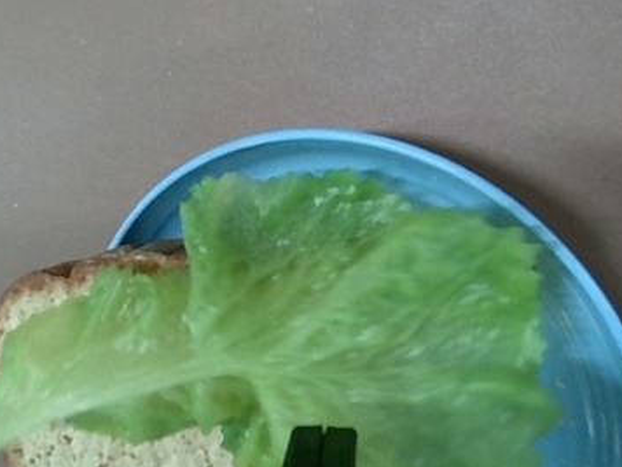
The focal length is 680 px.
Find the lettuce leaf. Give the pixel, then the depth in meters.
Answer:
(332, 326), 0.164 meters

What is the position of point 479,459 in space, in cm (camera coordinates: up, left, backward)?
(-5.5, -4.1, -16.2)

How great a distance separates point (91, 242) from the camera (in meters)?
0.282

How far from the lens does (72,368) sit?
0.615 feet

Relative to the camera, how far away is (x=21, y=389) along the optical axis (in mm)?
193

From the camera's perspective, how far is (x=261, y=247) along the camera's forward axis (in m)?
0.180

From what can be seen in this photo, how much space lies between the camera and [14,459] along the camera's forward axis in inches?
9.81

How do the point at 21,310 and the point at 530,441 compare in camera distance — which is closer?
the point at 530,441

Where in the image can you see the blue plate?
(601, 397)

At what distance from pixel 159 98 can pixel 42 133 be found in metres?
0.062

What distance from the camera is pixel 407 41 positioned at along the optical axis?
8.09 inches

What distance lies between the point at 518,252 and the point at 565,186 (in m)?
0.036

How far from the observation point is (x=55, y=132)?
11.01 inches

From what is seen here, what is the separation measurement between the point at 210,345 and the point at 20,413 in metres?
0.061

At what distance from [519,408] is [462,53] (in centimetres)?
10.3

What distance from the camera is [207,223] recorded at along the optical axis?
0.603ft

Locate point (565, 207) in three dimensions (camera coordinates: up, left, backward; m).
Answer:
(0.008, -0.075, -0.193)

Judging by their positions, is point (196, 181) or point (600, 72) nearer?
point (600, 72)

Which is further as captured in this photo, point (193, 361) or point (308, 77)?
point (308, 77)
